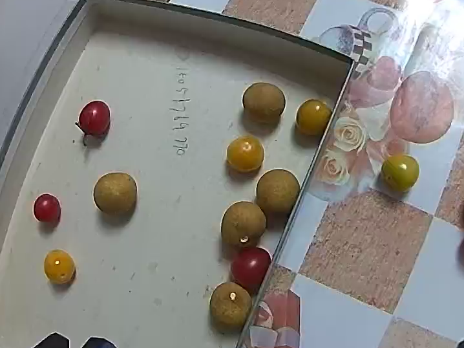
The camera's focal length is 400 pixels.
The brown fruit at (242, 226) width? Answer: About 24 millimetres across.
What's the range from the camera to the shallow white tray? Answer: Around 243 millimetres.
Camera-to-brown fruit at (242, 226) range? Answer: About 219 millimetres from the camera.
